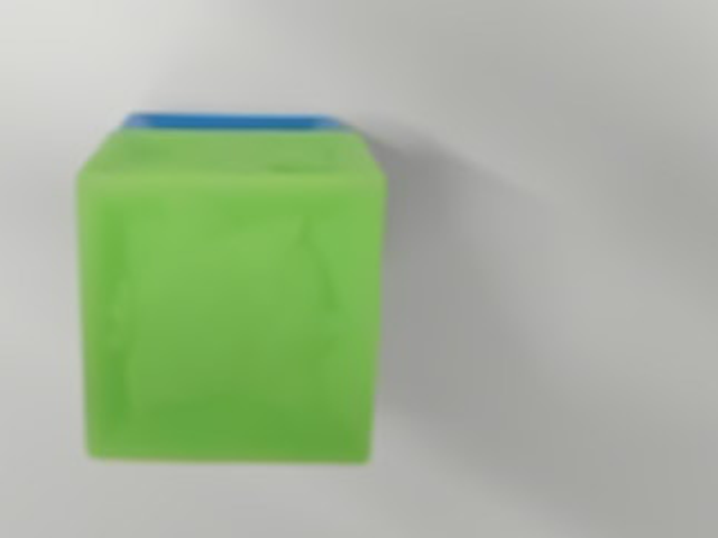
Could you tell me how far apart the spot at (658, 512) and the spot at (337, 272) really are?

Around 175 mm

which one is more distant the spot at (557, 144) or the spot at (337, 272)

The spot at (557, 144)

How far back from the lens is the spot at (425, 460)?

Around 325 mm

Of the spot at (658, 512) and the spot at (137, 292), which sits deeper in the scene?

The spot at (658, 512)

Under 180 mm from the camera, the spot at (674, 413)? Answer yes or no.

No

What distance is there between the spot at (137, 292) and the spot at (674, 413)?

Around 185 mm

